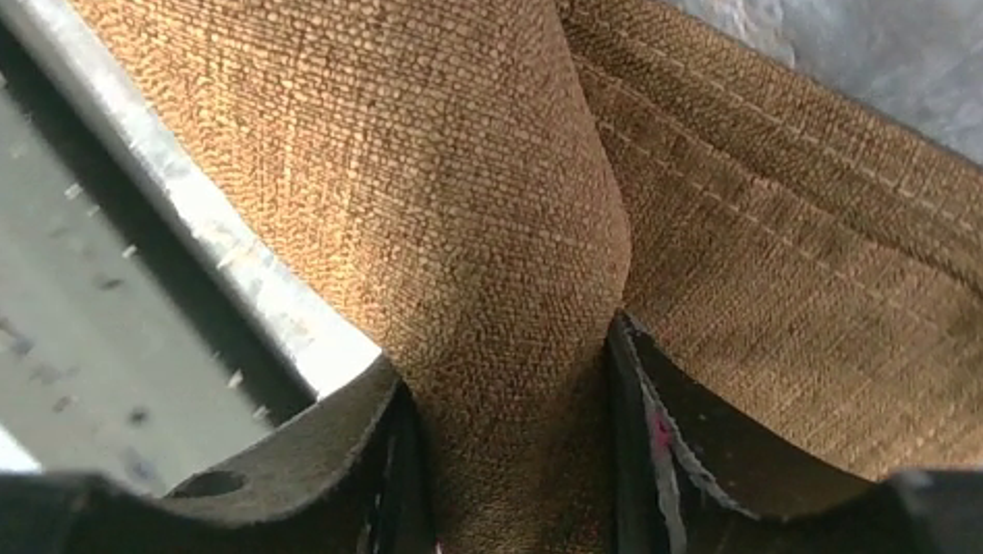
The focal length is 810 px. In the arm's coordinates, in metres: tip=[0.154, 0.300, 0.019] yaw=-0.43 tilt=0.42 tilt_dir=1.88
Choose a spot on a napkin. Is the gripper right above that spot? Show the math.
Napkin: pixel (509, 486)
Where the gripper would land: (524, 329)
Offset right in the image ≈ 0.009 m
Offset up in the image ≈ 0.004 m
Image right, in the arm's axes = (cos(yaw), sin(yaw)) = (cos(-0.43), sin(-0.43)) = (0.909, -0.417)
Image up, in the arm's axes = (-sin(yaw), cos(yaw)) = (0.417, 0.909)
Move = offset right * image right + offset up * image up = 0.009 * (0.909, -0.417) + 0.004 * (0.417, 0.909) = (0.010, 0.000) m
New position = tip + move = (0.154, 0.300) + (0.010, 0.000) = (0.164, 0.300) m
Distance to move = sqrt(0.010^2 + 0.000^2) = 0.010 m
Lined up (within 0.02 m)? 0.010 < 0.02, so yes
